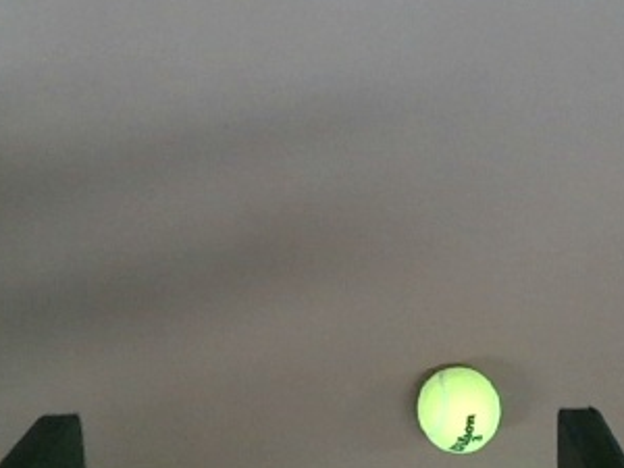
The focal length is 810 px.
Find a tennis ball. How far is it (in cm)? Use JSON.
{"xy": [458, 408], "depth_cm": 64.8}
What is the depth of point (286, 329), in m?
0.683
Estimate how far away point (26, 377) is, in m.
0.691
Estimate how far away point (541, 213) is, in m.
0.663
